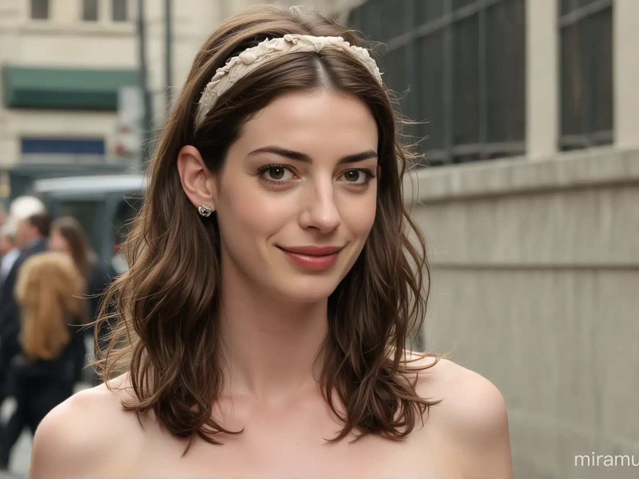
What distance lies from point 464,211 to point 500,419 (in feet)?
26.6

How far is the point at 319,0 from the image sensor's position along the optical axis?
55.0ft

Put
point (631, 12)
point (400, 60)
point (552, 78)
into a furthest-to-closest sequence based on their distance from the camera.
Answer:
point (400, 60) > point (552, 78) > point (631, 12)

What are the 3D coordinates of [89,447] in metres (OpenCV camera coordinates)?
(-0.45, 0.41, 2.75)

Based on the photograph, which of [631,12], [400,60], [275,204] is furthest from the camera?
[400,60]

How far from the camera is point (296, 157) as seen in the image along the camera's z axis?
2.61 m

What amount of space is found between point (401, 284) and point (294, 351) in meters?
0.28

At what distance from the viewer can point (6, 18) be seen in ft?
127

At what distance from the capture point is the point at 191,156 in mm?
2839

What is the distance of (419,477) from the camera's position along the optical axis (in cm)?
272

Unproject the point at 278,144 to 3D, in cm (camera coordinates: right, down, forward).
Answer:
(-8, -18, 263)

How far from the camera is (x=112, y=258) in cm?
1721

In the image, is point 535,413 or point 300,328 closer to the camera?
point 300,328

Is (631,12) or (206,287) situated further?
(631,12)

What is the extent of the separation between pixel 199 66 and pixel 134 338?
0.60 m

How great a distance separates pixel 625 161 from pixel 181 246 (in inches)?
203

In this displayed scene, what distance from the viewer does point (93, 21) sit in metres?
39.4

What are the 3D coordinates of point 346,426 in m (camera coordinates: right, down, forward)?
(0.05, 0.37, 2.76)

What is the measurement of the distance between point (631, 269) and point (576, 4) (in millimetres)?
2307

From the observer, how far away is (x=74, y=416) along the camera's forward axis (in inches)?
110

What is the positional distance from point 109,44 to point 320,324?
1460 inches

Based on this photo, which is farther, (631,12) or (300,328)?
(631,12)

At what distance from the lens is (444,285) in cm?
1127
